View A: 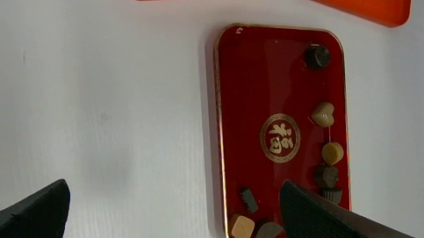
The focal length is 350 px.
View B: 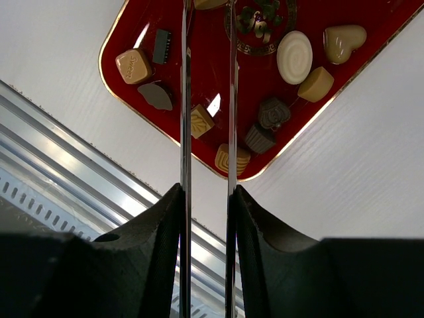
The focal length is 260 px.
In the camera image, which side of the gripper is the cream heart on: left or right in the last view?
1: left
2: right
2: right

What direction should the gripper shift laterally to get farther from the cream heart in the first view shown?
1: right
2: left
2: left

